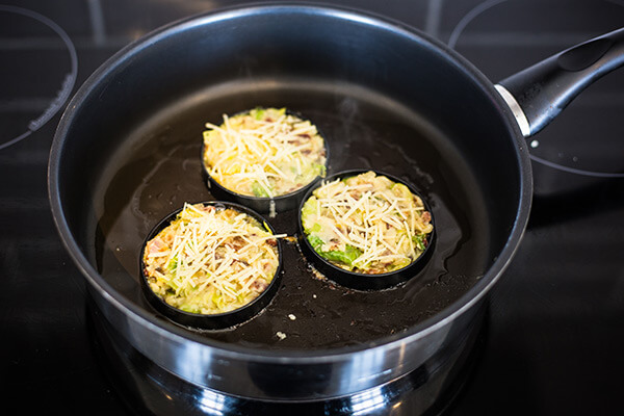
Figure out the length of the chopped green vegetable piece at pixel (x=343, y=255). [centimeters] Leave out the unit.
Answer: 2.3
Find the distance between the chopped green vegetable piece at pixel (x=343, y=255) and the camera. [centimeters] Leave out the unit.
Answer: 59.5
